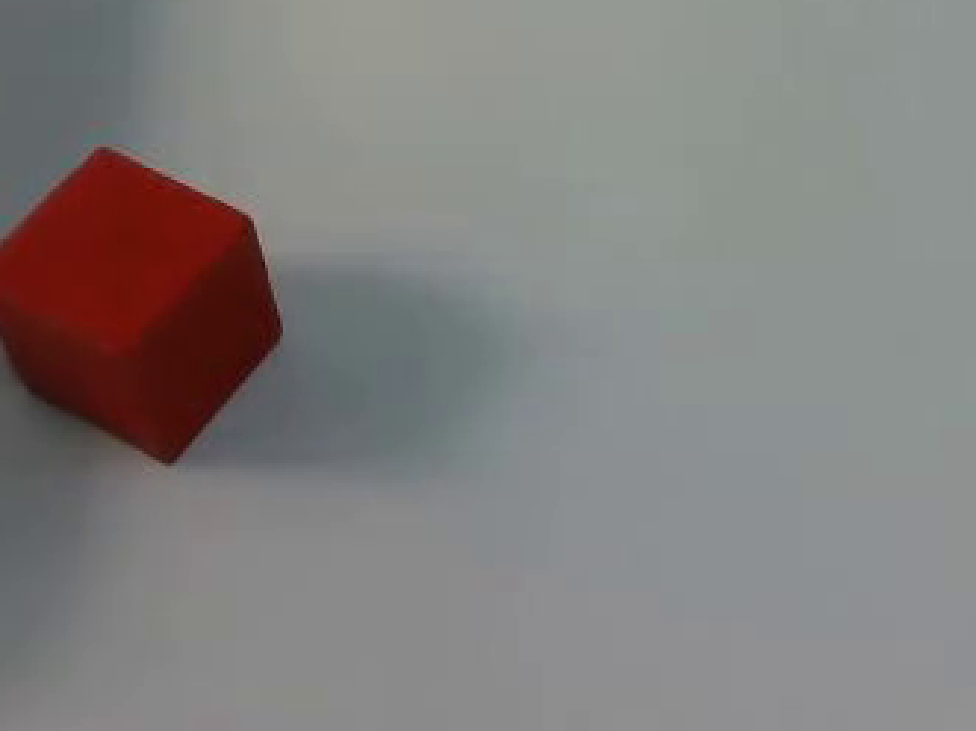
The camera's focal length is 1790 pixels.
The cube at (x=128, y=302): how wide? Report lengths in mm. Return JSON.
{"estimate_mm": 69}
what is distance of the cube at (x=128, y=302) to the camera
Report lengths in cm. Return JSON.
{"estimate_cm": 43.2}
